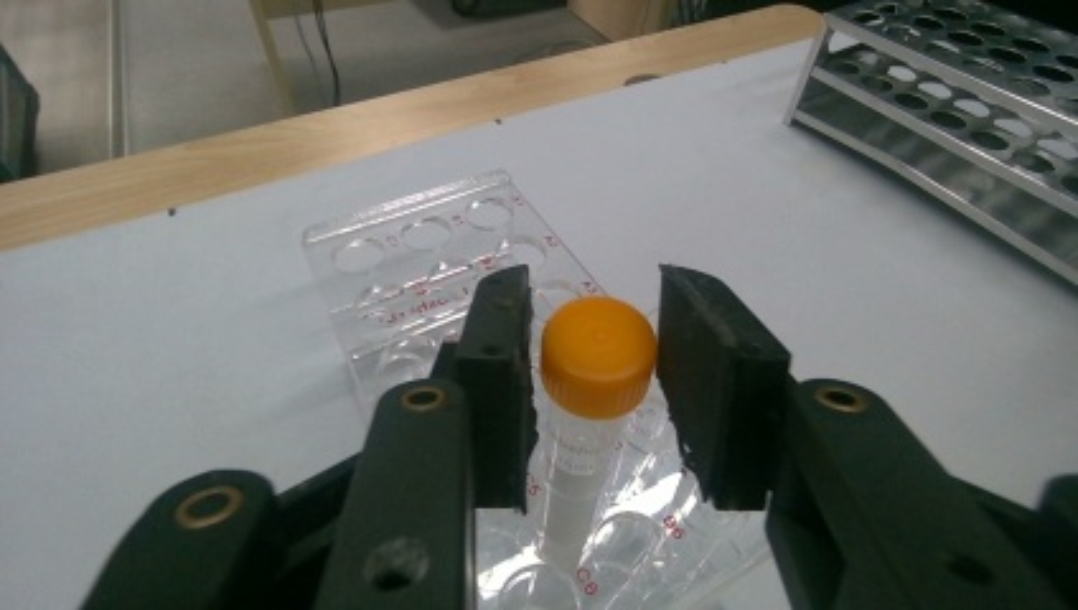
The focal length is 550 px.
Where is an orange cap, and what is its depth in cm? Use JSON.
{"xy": [601, 346], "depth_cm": 8.5}
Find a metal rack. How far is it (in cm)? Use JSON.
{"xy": [972, 85], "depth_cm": 27.7}
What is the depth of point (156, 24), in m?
1.987
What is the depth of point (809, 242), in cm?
29.9
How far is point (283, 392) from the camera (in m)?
0.227
